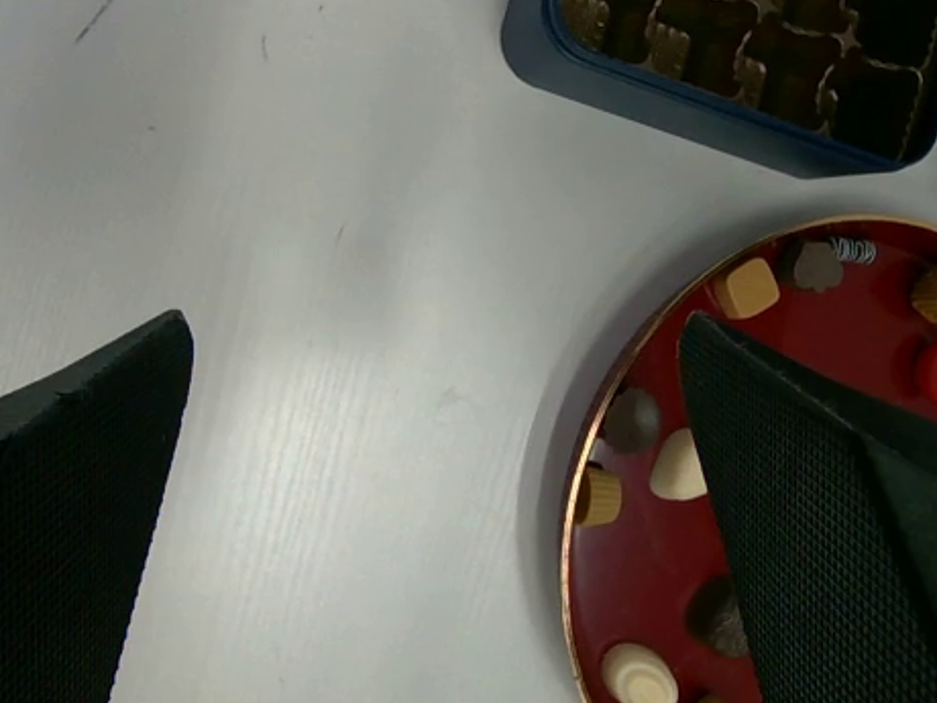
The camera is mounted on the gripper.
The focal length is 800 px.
### Mirror this picture across its vertical midline: is the red plate @ (634, 571) now left or right of centre?
A. right
B. left
B. left

### Where would you grab the red plate @ (634, 571), its right or left side, to pull it in toward the middle of the image?
A. left
B. right
A. left

